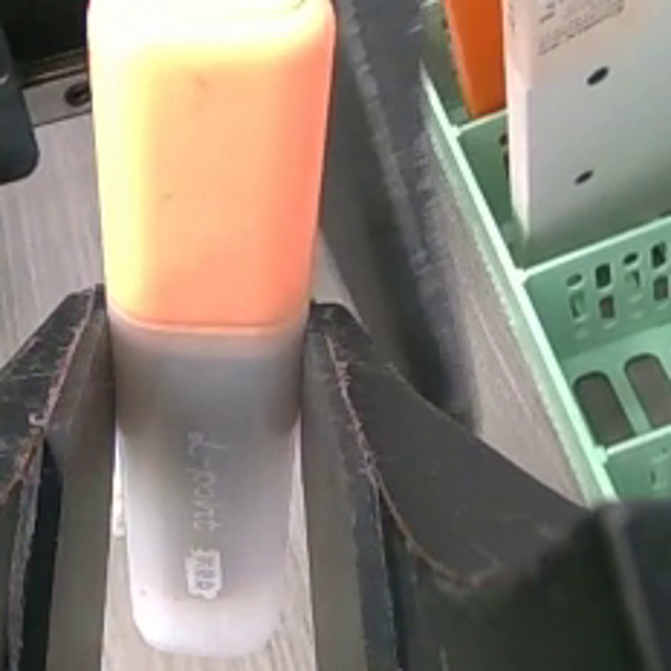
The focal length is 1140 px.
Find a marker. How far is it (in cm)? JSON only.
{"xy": [209, 47], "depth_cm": 10.5}
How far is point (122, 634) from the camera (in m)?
0.513
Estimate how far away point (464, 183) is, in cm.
49.0
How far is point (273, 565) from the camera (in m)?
0.168
